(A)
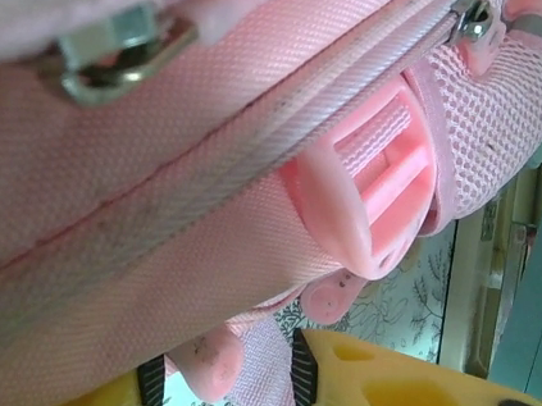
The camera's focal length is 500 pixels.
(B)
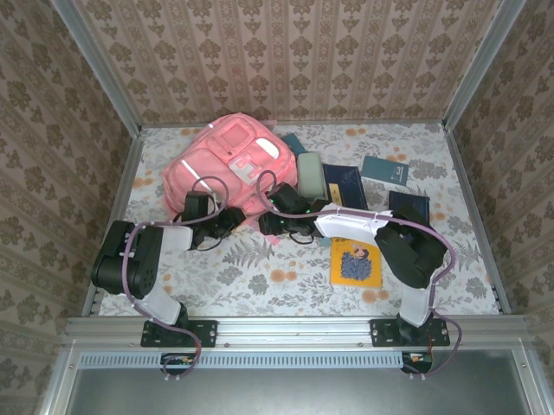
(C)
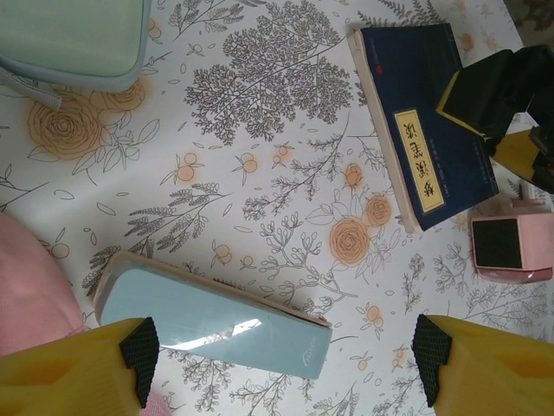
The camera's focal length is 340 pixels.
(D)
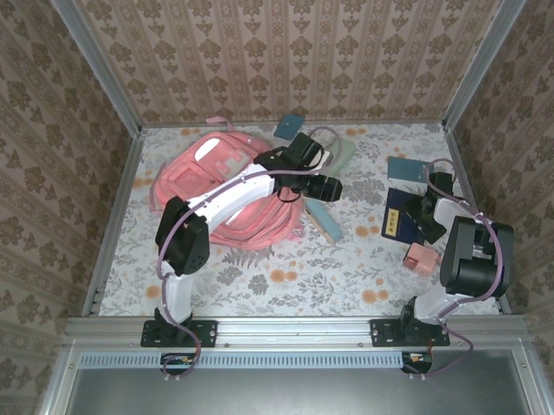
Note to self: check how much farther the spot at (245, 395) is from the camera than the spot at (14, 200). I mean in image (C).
I'd say 43 millimeters.
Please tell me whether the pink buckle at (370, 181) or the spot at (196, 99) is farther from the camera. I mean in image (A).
That would be the pink buckle at (370, 181).
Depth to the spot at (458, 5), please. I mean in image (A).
About 101 millimeters from the camera.
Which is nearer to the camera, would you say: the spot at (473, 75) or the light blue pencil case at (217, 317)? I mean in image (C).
The nearer one is the light blue pencil case at (217, 317).
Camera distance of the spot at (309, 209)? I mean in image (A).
It's roughly 88 millimeters from the lens.
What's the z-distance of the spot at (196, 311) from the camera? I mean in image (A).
79 millimeters from the camera.
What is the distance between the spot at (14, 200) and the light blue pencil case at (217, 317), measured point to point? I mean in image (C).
About 138 millimeters, straight-line.
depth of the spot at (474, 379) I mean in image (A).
Its depth is about 74 millimeters.
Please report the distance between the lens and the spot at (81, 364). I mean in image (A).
It's roughly 67 millimeters from the lens.
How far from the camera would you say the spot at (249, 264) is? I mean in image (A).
It's about 83 millimeters away.
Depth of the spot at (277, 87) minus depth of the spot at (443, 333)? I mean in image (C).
It's 191 millimeters deeper.
